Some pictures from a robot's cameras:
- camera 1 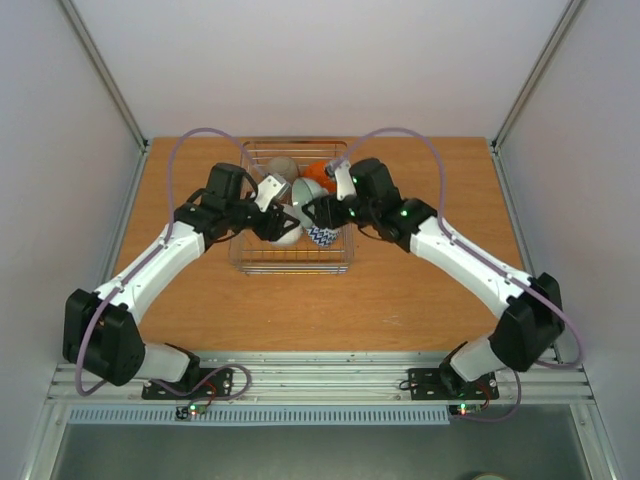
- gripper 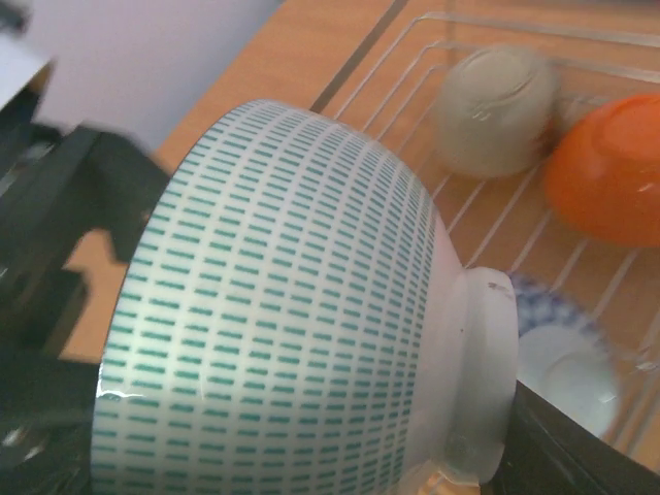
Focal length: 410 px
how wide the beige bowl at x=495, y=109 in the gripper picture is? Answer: ~9.0 centimetres.
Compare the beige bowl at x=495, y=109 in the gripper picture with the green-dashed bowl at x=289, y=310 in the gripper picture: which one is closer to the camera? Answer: The green-dashed bowl.
